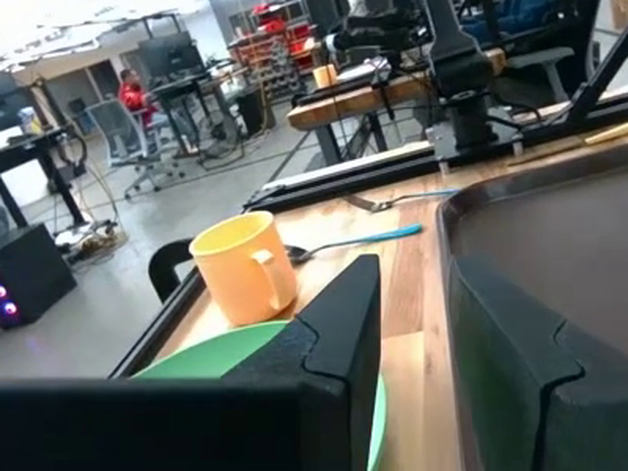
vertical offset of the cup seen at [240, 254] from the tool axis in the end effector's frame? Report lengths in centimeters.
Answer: down by 16.1 centimeters
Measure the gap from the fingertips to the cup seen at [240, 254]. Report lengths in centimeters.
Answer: 39.4 centimeters
